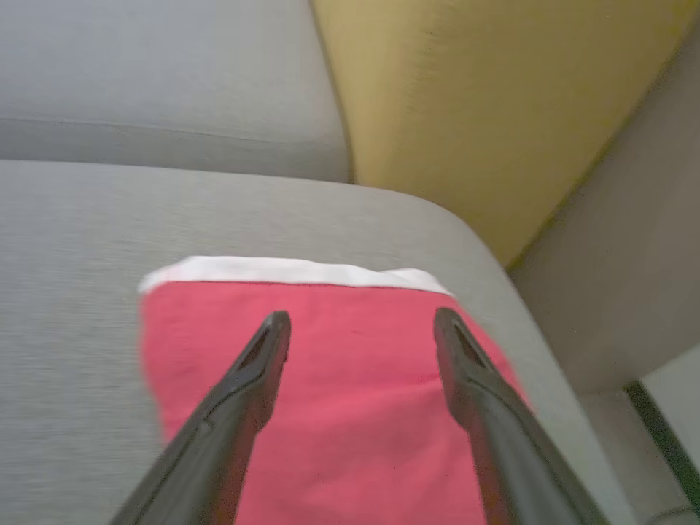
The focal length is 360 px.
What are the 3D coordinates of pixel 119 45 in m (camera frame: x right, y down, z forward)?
(-0.314, -0.295, 0.506)

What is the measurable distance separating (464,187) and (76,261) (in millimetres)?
413

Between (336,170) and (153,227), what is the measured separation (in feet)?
0.903

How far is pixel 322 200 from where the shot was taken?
336 millimetres

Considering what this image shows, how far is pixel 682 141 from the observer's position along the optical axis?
0.416 m

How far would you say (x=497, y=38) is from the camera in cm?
35.9

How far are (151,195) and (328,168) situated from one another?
242 millimetres

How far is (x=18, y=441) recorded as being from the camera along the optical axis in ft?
0.492

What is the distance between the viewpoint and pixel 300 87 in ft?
1.811

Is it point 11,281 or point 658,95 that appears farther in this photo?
point 658,95

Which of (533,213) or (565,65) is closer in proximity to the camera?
(565,65)

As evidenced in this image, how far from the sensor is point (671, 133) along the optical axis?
0.428m

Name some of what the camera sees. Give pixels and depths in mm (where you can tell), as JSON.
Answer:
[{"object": "red garment", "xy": [356, 437]}, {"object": "beige wall", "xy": [691, 219], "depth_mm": 417}]

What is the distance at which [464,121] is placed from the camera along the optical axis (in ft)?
1.364

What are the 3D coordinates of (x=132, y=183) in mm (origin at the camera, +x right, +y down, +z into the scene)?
(-179, -65, 302)

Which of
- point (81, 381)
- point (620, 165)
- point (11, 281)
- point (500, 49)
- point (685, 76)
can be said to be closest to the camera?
point (81, 381)

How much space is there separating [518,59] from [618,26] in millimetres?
97

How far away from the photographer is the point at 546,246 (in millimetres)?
599
